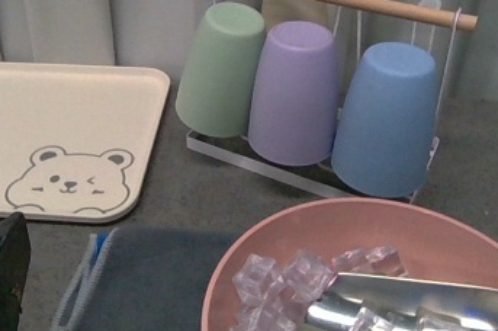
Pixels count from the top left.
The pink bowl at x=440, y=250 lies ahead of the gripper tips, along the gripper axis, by 19.9 cm.
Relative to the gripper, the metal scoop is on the right.
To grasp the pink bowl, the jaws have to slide right.
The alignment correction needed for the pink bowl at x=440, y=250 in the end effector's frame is 14.3 cm right and 20.3 cm down.
